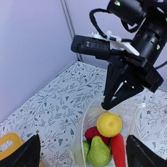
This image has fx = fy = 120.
From the end effector fingertips to the red chili at pixel (118, 150) it is 23 cm.
From the end effector fingertips to the pear at pixel (99, 155) it is 23 cm.
From the end effector fingertips to the lemon at pixel (109, 124) it is 22 cm.
